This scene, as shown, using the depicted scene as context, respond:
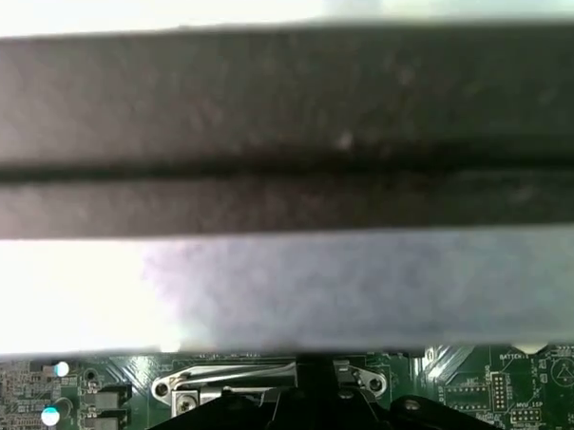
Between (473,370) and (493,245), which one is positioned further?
(473,370)

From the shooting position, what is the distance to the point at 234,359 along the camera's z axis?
0.540 ft

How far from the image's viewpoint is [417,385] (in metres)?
0.163

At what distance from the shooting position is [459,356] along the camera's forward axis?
0.538 feet

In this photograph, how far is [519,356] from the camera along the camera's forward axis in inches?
6.43

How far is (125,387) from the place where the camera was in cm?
16.5

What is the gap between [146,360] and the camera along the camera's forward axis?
166 millimetres

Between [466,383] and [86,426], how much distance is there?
0.548 ft

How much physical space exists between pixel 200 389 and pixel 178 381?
0.44 inches

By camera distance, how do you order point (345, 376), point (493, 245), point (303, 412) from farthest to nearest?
point (345, 376) > point (303, 412) > point (493, 245)

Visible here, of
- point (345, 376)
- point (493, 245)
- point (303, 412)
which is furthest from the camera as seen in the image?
point (345, 376)

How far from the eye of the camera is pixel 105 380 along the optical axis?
0.165m

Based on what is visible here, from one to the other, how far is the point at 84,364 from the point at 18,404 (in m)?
0.033

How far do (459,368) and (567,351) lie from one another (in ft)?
0.162

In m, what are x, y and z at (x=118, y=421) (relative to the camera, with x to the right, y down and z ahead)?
(-0.072, 0.088, 0.159)

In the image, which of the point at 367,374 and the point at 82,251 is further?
the point at 367,374

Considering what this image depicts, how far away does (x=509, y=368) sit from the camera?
16.3cm

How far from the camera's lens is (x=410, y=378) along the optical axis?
0.163m

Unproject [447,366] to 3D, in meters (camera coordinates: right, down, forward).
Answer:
(0.071, 0.067, 0.164)

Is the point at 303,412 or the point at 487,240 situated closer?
the point at 487,240

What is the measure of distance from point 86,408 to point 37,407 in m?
0.022

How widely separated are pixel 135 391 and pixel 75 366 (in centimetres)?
2.8

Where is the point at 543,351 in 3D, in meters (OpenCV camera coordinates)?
(0.112, 0.060, 0.160)
